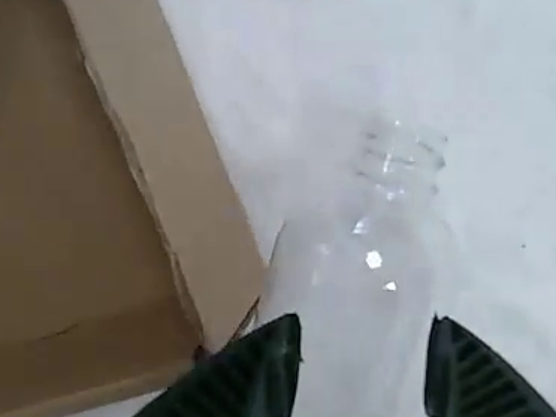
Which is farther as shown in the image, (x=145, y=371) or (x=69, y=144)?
(x=69, y=144)

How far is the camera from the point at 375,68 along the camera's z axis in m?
0.164

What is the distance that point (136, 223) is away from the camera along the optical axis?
0.188 m

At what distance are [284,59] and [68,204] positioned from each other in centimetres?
7.3

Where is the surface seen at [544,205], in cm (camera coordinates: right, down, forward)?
(6.5, -0.1, 16.0)

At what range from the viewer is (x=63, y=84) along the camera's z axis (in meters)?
0.189

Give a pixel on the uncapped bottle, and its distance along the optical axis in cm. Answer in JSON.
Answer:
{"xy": [357, 269], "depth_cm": 17.8}

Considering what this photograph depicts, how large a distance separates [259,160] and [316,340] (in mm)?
52

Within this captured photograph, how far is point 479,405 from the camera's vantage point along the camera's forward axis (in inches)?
4.13

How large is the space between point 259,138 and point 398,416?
8.6 cm

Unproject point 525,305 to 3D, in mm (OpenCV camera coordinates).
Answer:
(63, 25, 166)

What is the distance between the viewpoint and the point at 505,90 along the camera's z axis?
0.157 meters

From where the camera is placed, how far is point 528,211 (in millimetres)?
161

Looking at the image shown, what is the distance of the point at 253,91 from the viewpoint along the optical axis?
0.173 meters

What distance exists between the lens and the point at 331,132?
170mm

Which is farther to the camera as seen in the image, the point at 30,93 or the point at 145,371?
the point at 30,93

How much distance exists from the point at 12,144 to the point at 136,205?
0.126 feet
